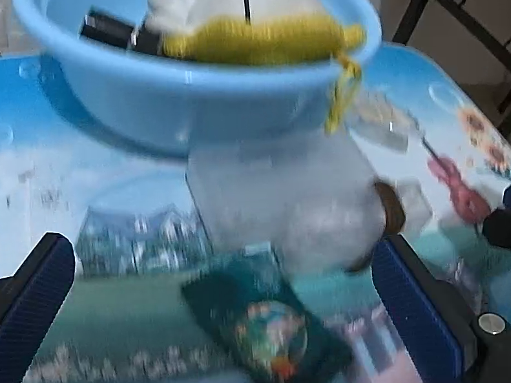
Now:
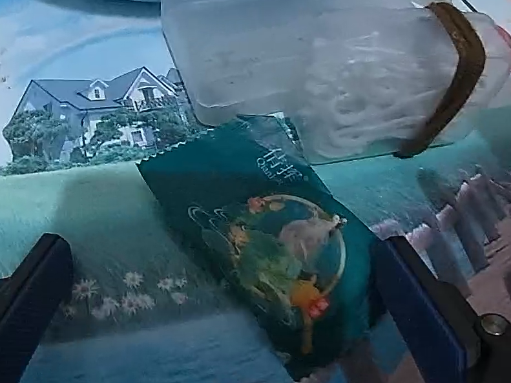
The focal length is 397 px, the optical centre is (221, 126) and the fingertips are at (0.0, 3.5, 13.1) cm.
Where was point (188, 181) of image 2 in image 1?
[209, 293]
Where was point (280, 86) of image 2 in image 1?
[270, 233]
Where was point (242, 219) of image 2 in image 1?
[243, 317]
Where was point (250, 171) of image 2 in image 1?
[249, 288]
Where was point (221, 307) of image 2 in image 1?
[227, 370]
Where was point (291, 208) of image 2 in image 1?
[274, 311]
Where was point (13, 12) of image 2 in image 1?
[65, 143]
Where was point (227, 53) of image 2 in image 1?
[237, 213]
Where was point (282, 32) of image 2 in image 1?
[273, 195]
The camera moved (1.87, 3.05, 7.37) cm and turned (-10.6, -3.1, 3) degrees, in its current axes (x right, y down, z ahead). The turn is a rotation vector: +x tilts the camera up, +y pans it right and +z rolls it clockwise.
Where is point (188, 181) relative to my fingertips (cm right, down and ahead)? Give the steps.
Match in image 1: (209, 293)
Lens distortion: noticeable, but triangulation still works here
Without the rotation = (209, 293) rotated by (10.6, 3.1, -3) degrees = (237, 212)
Parallax in x = 237 - 188 = 49 px
Pixels from centre = 237 - 221 = 16 px
Depth = (focal length * move right - pixels from centre * move ahead) / parallax = (397 * 1.87 - 16 * 7.37) / 49 = (742.39 - 117.92) / 49 = 624.47 / 49 = 12.7 cm
Right of the camera = (x - centre x) * depth / focal length = (188 - 221) * 12.7 / 397 = -1.1 cm
Down from the camera = (y - centre y) * depth / focal length = (181 - 126) * 12.7 / 397 = 1.8 cm
Offset = (right, down, depth) - fingertips = (-1.1, 1.8, 12.7) - (0.0, 3.5, 13.1) = (-1.1, -1.7, -0.4) cm
Would closing now pinch that exact spot? maybe
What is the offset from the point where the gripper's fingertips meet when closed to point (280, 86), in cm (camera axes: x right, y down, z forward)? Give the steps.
Match in image 1: (270, 233)
Lens distortion: small
Without the rotation = (270, 233) rotated by (10.6, 3.1, -3) degrees = (294, 155)
Parallax in y = 155 - 86 = 69 px
Pixels from centre = 155 - 126 = 29 px
Depth = (focal length * move down - pixels from centre * move ahead) / parallax = (397 * 3.05 - 29 * 7.37) / 69 = (1210.85 - 213.73) / 69 = 997.12 / 69 = 14.5 cm
Right of the camera = (x - centre x) * depth / focal length = (280 - 221) * 14.5 / 397 = 2.2 cm
Down from the camera = (y - centre y) * depth / focal length = (86 - 126) * 14.5 / 397 = -1.5 cm
Offset = (right, down, depth) - fingertips = (2.2, -1.5, 14.5) - (0.0, 3.5, 13.1) = (2.2, -5.0, 1.4) cm
Would closing now pinch that exact spot? no
